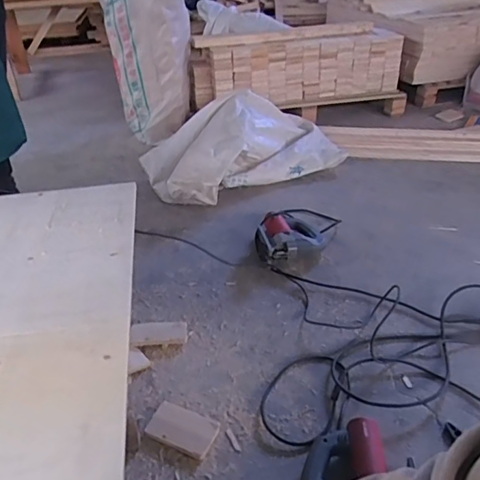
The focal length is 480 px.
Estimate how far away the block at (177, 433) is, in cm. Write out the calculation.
Endpoints: (152, 416), (212, 444)
Actual size ≈ 14.1 cm
Size in the image = √((212 - 152)² + (444 - 416)²) = 66 px
Distance = focal length × actual size / size in the image = 480 × 14.1 / 66 = 102.5 cm
